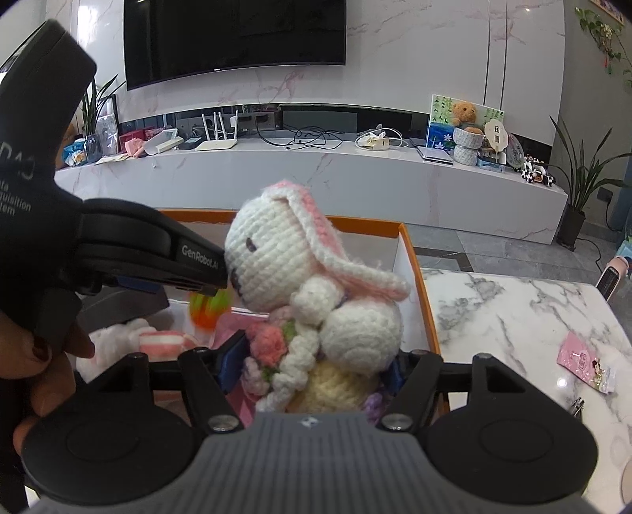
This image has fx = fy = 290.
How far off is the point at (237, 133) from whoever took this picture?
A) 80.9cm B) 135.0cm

B) 135.0cm

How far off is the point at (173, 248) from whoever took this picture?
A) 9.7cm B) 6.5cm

A) 9.7cm

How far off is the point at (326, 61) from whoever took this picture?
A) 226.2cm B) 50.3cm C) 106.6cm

C) 106.6cm

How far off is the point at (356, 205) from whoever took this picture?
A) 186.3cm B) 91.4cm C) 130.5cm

C) 130.5cm

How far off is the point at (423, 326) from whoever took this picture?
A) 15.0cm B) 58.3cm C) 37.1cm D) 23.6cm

A) 15.0cm

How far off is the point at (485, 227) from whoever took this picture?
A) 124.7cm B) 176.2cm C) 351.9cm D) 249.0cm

A) 124.7cm

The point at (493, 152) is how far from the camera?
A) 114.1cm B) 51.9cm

A) 114.1cm

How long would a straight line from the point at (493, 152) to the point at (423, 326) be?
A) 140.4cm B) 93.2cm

A) 140.4cm

